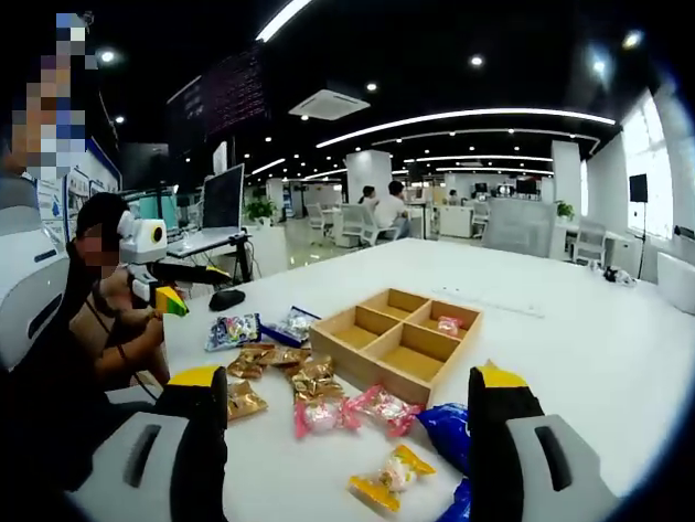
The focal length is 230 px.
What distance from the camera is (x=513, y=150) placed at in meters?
4.503

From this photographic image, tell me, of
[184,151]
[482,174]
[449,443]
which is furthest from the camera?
[482,174]

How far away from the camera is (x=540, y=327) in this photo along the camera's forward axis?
1.066ft

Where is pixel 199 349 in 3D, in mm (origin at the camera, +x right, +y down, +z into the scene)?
(-271, 160, 341)

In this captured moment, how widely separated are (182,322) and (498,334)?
65.9cm

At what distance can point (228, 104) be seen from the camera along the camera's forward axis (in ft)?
2.025

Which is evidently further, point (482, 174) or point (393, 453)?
point (482, 174)

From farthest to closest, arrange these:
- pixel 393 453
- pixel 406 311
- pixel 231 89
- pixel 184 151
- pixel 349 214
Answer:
pixel 349 214 → pixel 184 151 → pixel 231 89 → pixel 406 311 → pixel 393 453

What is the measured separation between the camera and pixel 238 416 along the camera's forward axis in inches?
8.01

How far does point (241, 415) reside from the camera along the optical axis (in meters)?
0.205

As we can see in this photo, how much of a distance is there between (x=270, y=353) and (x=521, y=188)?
646.2 centimetres

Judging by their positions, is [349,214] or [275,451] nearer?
[275,451]

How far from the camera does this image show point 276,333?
363 mm

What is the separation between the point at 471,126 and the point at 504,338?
5262mm

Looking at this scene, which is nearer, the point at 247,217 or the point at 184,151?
the point at 184,151

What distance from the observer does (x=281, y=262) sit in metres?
2.210

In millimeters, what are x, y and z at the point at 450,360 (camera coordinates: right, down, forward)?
(123, 118, 240)

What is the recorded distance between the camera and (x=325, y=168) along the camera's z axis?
547.9cm

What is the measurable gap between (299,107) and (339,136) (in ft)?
6.183

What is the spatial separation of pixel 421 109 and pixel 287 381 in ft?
14.898

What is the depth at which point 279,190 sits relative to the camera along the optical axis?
5.337m

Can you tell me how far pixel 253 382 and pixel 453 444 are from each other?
263 millimetres

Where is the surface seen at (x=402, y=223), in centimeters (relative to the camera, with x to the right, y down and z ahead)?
(78.2, -53.9, 325.2)
